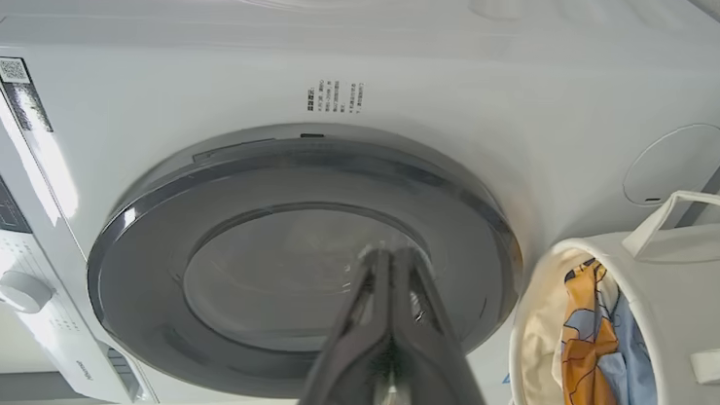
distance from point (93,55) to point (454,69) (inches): 11.5
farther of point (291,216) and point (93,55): point (291,216)
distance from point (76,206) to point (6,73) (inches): 5.8
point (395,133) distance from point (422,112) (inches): 1.3
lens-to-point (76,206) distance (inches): 19.2
